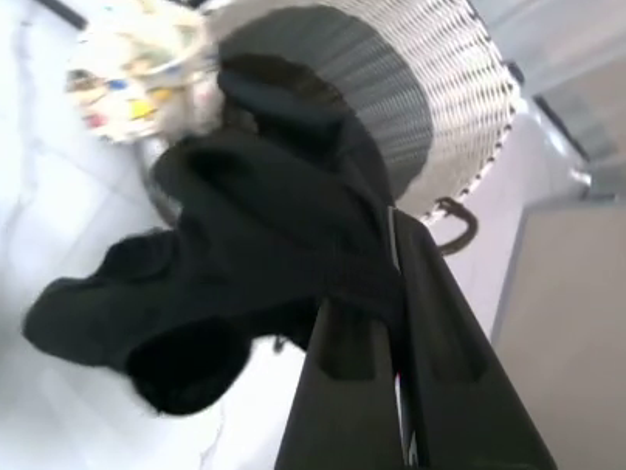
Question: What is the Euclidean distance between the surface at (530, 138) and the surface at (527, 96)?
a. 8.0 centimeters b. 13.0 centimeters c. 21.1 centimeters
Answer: b. 13.0 centimeters

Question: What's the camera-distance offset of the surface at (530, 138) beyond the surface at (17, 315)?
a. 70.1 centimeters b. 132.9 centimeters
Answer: a. 70.1 centimeters

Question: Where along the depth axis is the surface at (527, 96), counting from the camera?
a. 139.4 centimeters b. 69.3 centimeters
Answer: a. 139.4 centimeters

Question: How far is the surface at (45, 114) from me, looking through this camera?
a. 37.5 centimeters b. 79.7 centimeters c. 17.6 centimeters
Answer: b. 79.7 centimeters

